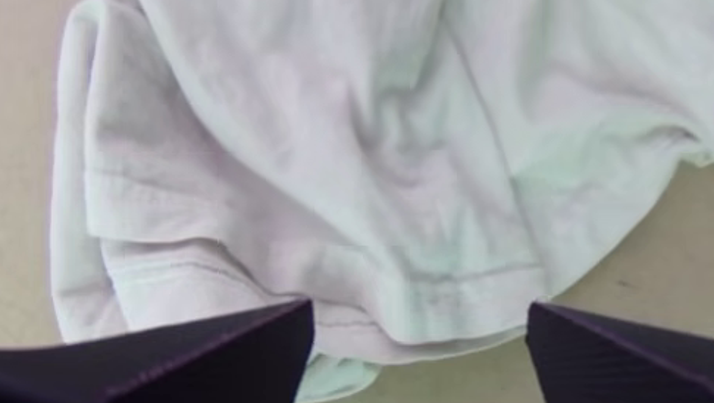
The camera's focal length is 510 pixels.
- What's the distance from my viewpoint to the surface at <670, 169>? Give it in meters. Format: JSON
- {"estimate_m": 0.200}
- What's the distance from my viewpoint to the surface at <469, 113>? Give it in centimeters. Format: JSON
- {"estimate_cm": 19.9}
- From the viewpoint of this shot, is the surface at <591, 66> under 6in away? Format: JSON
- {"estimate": false}
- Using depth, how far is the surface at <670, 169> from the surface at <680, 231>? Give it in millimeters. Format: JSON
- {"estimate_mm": 33}
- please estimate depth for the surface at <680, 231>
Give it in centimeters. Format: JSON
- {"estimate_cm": 20.9}
